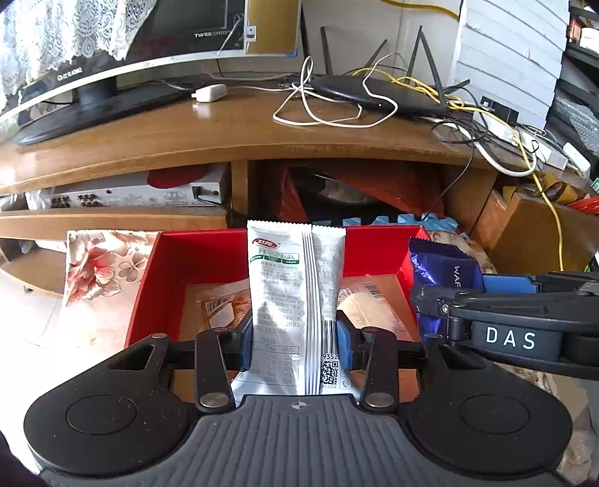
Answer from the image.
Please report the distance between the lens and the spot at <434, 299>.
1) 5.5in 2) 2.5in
1
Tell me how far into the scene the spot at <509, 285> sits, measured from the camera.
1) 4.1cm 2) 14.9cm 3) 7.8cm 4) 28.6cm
2
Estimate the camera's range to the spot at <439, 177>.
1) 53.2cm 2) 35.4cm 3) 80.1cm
1
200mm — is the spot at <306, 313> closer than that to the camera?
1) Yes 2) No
1
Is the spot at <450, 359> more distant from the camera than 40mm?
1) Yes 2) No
1
